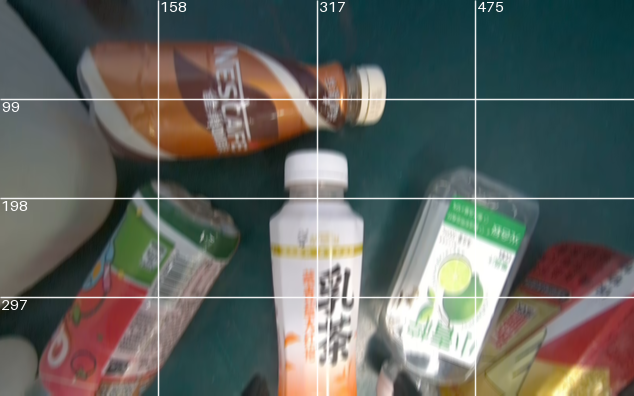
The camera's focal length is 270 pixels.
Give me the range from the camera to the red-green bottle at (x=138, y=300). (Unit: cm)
13.8
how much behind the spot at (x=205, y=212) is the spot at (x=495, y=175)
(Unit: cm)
4.2
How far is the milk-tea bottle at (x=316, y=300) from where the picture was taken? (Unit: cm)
12.6
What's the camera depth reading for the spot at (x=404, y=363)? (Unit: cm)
15.9
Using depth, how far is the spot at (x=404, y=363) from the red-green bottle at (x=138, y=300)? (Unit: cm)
16.0
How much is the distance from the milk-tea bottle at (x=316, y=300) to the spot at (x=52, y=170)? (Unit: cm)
14.4
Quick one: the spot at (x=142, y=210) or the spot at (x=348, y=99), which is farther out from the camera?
spot at (x=348, y=99)
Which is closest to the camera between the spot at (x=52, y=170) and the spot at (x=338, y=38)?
spot at (x=52, y=170)
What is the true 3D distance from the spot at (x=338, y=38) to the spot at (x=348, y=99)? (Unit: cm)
6.9
